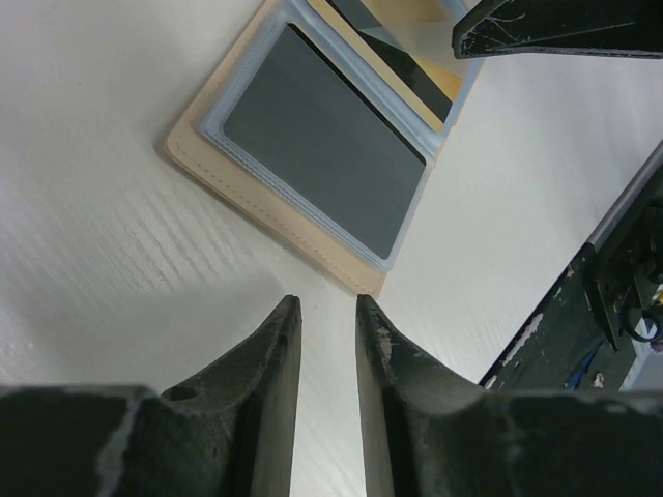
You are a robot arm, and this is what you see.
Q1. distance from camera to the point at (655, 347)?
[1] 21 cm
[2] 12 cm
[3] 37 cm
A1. [3] 37 cm

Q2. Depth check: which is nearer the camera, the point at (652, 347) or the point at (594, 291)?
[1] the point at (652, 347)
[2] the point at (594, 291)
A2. [2] the point at (594, 291)

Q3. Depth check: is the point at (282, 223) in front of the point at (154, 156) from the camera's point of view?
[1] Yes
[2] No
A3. [2] No

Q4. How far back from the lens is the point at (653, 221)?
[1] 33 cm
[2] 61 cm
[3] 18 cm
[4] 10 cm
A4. [1] 33 cm

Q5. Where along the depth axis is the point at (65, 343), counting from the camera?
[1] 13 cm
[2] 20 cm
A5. [1] 13 cm

